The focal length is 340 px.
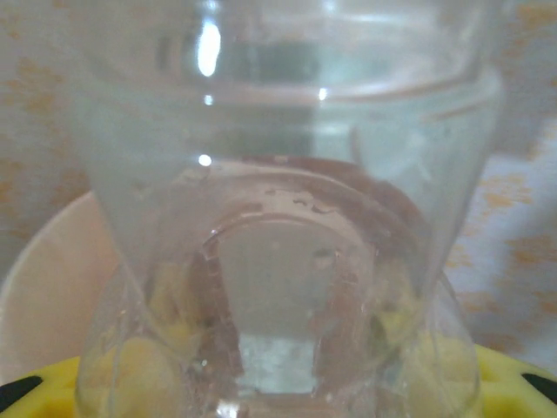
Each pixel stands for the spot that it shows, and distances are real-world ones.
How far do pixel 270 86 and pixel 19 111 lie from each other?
23.9 cm

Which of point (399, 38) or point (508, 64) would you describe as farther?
point (508, 64)

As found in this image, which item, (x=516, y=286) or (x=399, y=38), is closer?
(x=399, y=38)

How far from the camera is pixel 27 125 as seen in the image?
0.317 m

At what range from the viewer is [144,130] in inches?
8.86

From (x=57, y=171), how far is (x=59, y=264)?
137 millimetres

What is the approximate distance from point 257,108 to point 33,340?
219 mm

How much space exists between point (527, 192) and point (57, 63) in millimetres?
505

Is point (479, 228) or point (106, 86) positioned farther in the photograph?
point (479, 228)

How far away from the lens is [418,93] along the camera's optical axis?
253 millimetres

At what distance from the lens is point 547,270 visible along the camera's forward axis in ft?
1.394

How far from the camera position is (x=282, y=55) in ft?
0.727

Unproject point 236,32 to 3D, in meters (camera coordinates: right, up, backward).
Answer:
(-0.024, 0.111, -0.213)

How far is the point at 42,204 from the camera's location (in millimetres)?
366

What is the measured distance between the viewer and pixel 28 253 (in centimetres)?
24.6

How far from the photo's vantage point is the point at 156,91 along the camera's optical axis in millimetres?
226

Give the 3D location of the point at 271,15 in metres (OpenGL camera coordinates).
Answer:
(-0.002, 0.120, -0.209)
